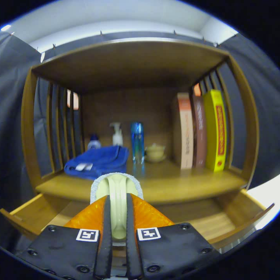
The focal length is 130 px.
Which has the lower depth value, the surface at 68,111 or the open wooden drawer near 27,215? The open wooden drawer near 27,215
Say which is more distant from the camera: the surface at 28,180 or the surface at 156,80. The surface at 28,180
Distance of the surface at 84,224 from the lens in inches? 2.7 inches
What's the depth of the surface at 194,129 in this frame in inches? 16.0 inches
